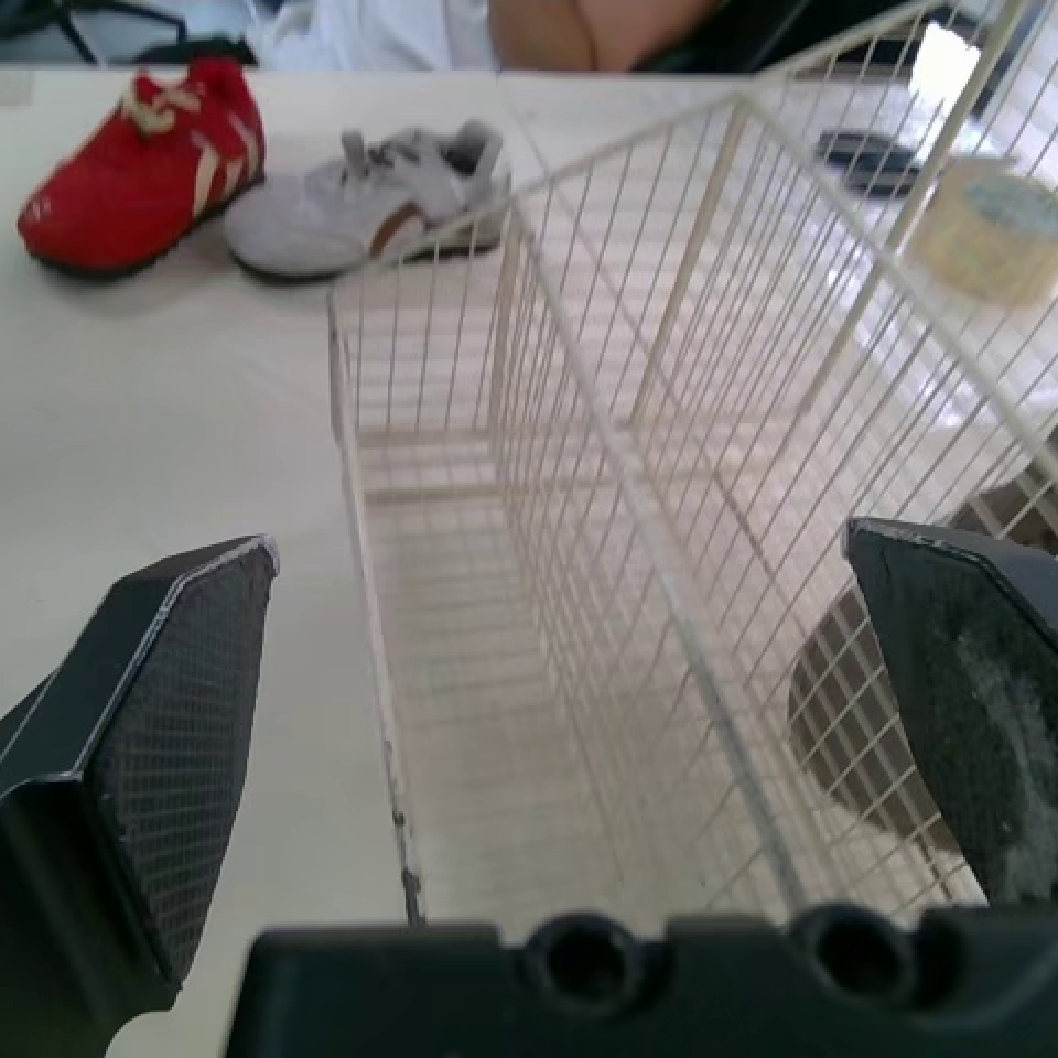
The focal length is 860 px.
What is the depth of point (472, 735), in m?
0.32
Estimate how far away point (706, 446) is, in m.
0.41
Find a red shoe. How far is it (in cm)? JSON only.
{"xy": [177, 153], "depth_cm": 45.6}
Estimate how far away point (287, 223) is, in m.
0.45
